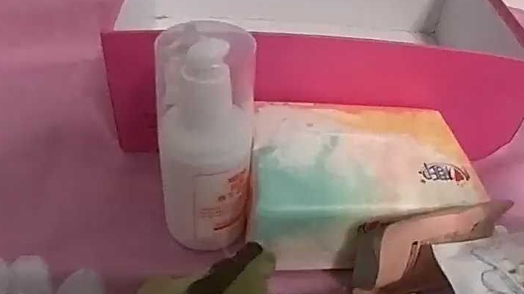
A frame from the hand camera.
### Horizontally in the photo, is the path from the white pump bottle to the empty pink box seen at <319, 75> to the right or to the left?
right

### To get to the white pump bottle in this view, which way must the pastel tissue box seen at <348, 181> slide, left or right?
left

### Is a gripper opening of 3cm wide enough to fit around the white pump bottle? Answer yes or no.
no

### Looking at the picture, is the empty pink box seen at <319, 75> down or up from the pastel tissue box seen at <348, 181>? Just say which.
up

